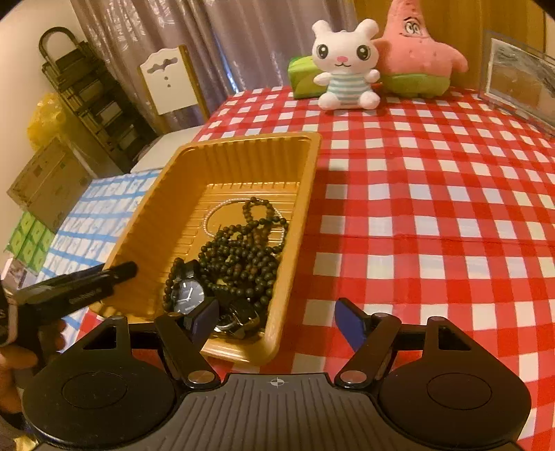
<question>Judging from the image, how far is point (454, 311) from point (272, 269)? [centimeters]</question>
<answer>about 18.2 centimeters</answer>
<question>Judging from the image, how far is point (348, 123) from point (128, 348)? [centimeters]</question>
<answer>about 45.9 centimeters</answer>
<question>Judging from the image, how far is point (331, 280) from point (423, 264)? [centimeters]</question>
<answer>about 9.7 centimeters</answer>
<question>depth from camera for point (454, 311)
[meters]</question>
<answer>about 0.194 meters</answer>
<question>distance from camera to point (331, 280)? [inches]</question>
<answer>about 10.0 inches</answer>
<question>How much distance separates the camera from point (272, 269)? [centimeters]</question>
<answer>about 24.5 centimeters</answer>
